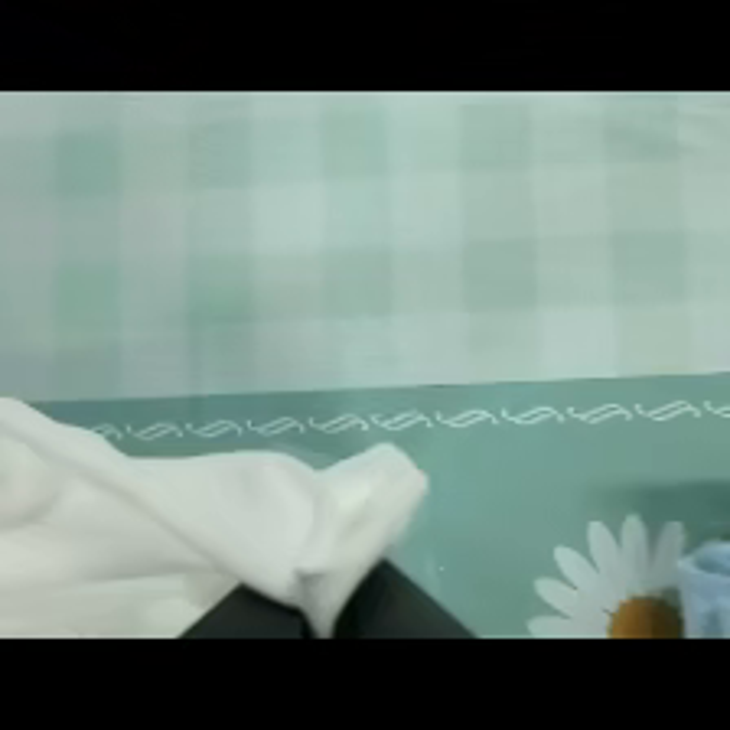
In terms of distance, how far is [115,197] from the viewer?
18.03 inches

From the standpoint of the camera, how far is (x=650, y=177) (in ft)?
1.39

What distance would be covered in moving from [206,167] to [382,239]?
0.383 ft

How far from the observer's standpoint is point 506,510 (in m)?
0.41

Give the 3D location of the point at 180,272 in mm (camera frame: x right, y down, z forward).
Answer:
(-82, -80, 450)

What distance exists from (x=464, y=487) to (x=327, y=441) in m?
0.08

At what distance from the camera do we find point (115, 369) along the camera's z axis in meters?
0.45

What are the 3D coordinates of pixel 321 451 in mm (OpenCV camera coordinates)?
(2, 26, 429)

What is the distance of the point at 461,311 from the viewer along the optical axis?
0.43m

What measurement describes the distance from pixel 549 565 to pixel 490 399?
96 mm

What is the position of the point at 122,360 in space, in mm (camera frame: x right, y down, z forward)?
(-117, -27, 448)

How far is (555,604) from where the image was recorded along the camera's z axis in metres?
0.40

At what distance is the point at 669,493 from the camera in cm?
40.2

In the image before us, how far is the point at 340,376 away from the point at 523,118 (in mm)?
183

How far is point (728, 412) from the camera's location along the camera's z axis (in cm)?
40.5

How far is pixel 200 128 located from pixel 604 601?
35.8 centimetres

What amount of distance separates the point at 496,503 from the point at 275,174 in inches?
9.17

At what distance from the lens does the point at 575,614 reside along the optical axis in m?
0.40
